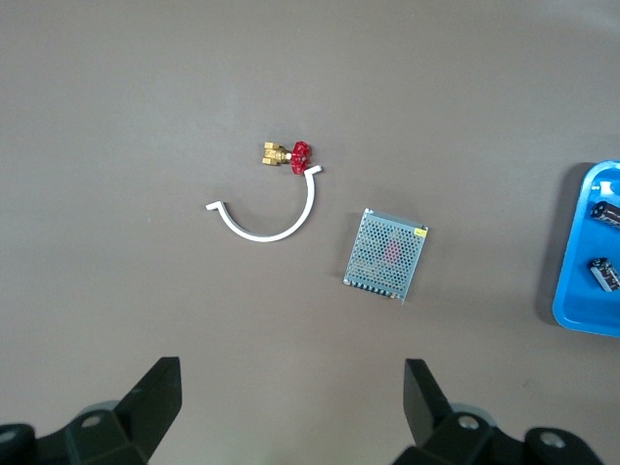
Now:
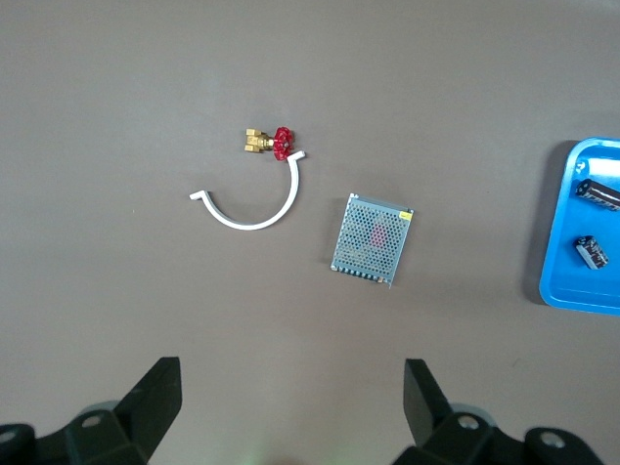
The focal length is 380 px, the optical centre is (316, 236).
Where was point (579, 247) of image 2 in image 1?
[593, 269]
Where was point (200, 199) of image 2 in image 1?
[216, 210]
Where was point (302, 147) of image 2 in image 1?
[319, 161]
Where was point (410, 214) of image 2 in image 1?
[424, 231]
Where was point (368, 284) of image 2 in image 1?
[380, 300]
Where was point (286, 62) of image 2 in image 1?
[305, 77]
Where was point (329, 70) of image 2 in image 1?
[348, 87]
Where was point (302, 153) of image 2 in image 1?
[319, 168]
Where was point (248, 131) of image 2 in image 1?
[267, 144]
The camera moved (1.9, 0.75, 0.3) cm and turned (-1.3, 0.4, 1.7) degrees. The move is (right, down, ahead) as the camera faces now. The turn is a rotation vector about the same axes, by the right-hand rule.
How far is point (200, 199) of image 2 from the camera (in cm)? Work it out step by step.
Match in image 1: (216, 210)
Lens distortion: small
With the camera's turn undone = (216, 210) rotated by (1.3, -0.4, -1.7) degrees = (212, 204)
Disparity in x = 212 - 200 = 12 px
Pixels from centre = 212 - 316 = -104 px
Depth = (focal length · move right - pixels from centre · move ahead) / disparity = (380 · 1.9 - (-104) · 0.3) / 12 = (722 - (-31.2)) / 12 = 753.2 / 12 = 62.8 cm
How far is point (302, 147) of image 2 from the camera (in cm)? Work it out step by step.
Match in image 1: (319, 161)
Lens distortion: small
With the camera's turn undone = (319, 161) rotated by (1.3, -0.4, -1.7) degrees = (314, 152)
Disparity in x = 314 - 302 = 12 px
Pixels from centre = 314 - 316 = -2 px
Depth = (focal length · move right - pixels from centre · move ahead) / disparity = (380 · 1.9 - (-2) · 0.3) / 12 = (722 - (-0.6)) / 12 = 722.6 / 12 = 60.2 cm
